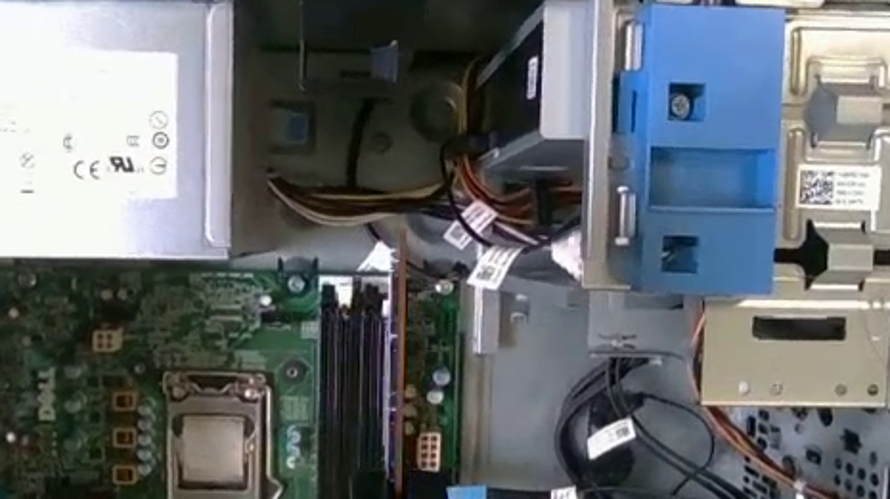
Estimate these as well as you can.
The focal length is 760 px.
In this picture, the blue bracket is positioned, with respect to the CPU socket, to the right.
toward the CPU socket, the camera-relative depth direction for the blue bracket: farther
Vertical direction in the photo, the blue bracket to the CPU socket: down.
